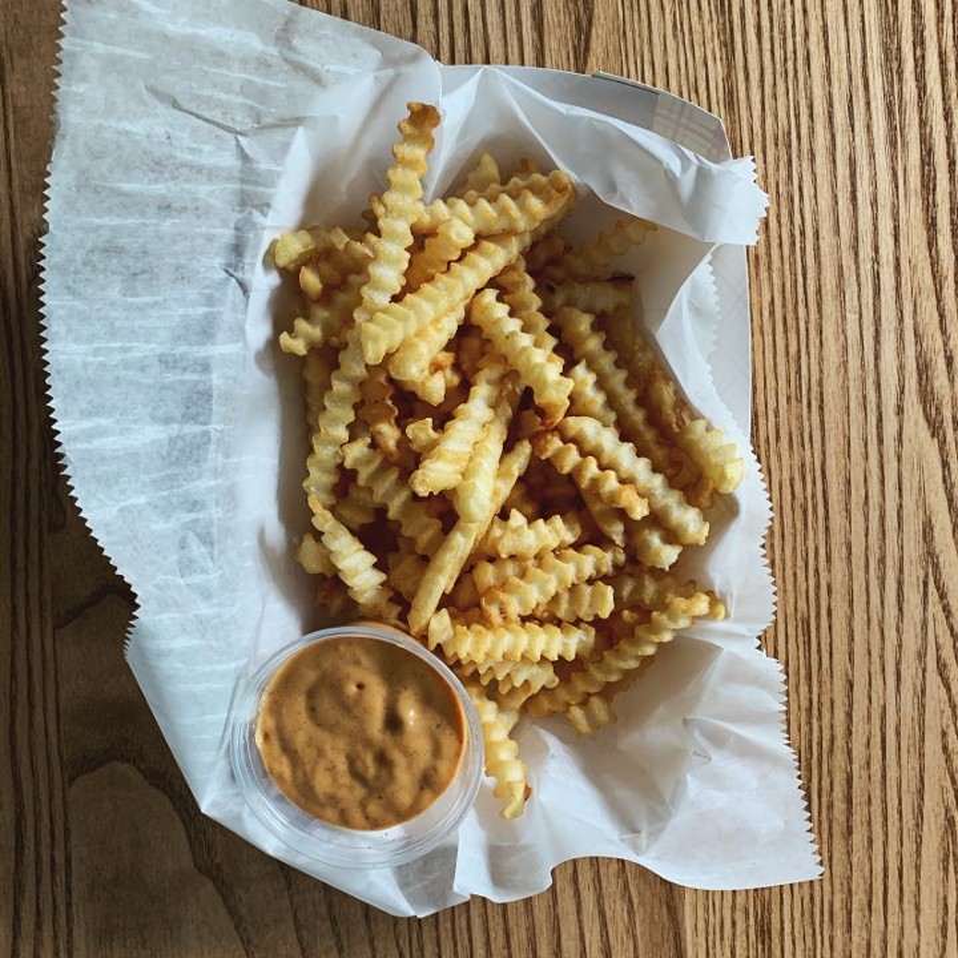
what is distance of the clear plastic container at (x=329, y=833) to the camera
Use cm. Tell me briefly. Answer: I'd estimate 41.1 centimetres.
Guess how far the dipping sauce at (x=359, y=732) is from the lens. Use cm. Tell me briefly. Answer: The dipping sauce at (x=359, y=732) sits about 39.6 centimetres away.
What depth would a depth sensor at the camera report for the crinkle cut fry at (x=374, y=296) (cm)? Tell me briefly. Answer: Roughly 38.6 centimetres from the viewpoint.
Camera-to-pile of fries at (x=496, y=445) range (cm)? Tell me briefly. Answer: Approximately 39.7 centimetres.
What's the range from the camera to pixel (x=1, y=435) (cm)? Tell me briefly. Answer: I'd estimate 42.5 centimetres.
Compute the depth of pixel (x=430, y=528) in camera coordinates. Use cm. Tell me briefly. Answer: Depth: 39.9 centimetres.
